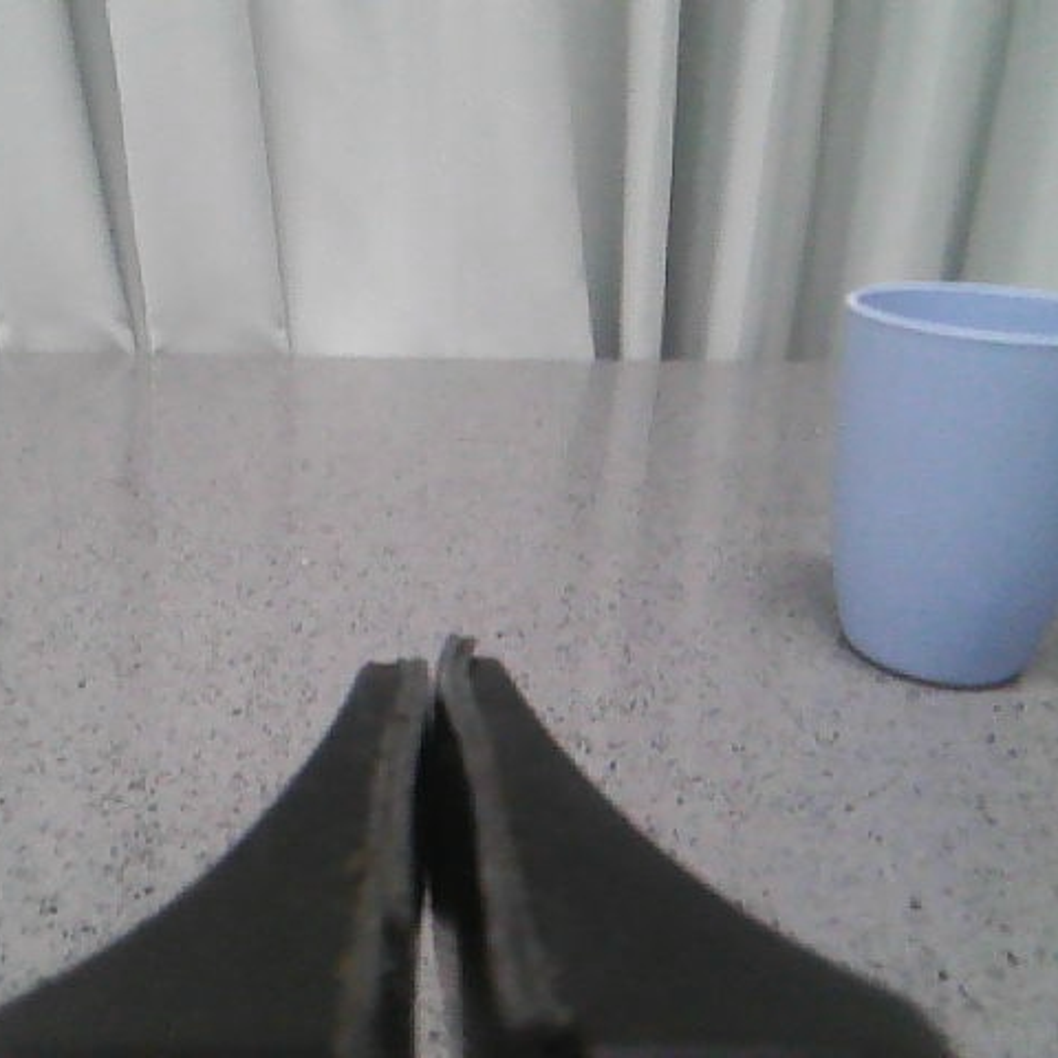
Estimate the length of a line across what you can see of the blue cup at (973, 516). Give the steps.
Real size ≈ 12.1 cm
Opposite edges: (958, 683), (995, 288)
Size in pixels = √((995 − 958)² + (683 − 288)²) = 397 px
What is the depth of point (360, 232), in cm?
67.1
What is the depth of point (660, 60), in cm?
63.4
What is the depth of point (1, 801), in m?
0.26
